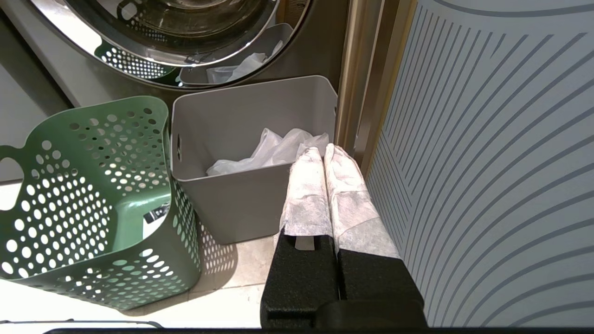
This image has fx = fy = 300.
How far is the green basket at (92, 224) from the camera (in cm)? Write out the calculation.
Physical span ≈ 42.3 cm
Edge pixels: (70, 109), (109, 306)
Span in the image = √((109 - 70)² + (306 - 109)²) = 201 px
Depth = focal length · physical span / span in the image = 300 · 42.3 / 201 = 63.1 cm
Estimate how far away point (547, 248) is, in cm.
17.0
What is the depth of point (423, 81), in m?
0.282
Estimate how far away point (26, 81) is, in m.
0.688
